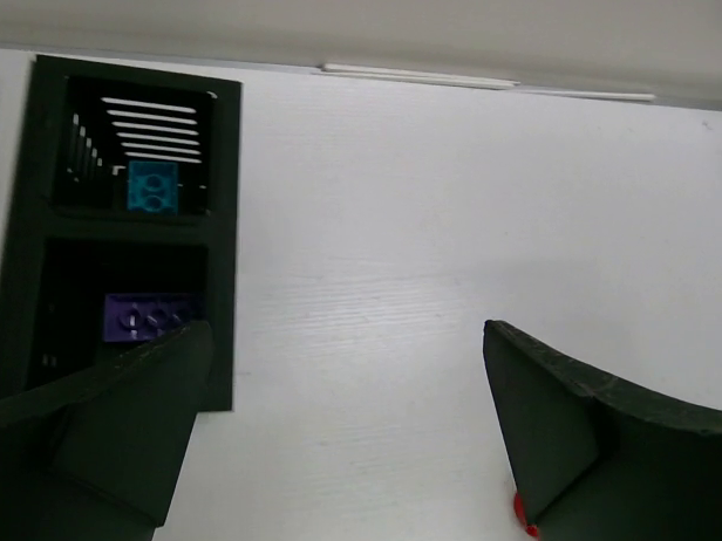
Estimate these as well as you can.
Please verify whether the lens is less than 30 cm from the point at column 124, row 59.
no
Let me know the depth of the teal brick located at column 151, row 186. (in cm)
32.3 cm
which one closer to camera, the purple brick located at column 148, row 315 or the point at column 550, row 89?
the purple brick located at column 148, row 315
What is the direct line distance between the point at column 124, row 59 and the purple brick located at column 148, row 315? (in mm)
248 mm
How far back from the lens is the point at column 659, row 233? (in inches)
20.2 in
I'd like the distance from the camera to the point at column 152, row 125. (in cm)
29.3 cm
